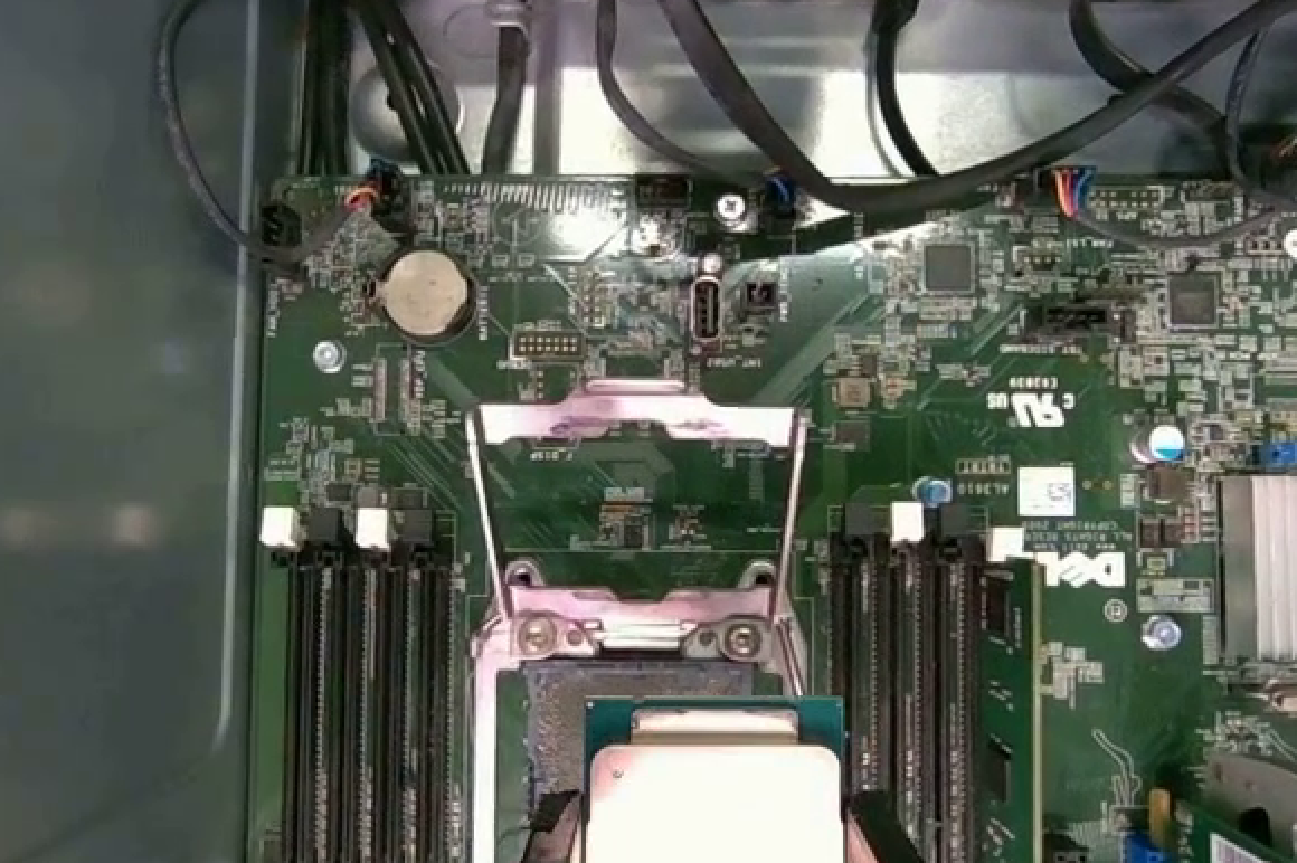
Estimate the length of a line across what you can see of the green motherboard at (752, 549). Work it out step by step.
True span ≈ 22.0 cm
Endpoints: (264, 549), (1222, 549)
Span in the image = 1222 - 264 = 958 px
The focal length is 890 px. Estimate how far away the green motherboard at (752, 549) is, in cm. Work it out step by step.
Depth = focal length · true span / span in the image = 890 · 22.0 / 958 = 20.4 cm
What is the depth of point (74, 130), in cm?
14.7
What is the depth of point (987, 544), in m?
0.194
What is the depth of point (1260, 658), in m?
0.197
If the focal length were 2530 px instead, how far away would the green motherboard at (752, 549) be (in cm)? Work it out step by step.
Depth = focal length · true span / span in the image = 2530 · 22.0 / 958 = 58.1 cm
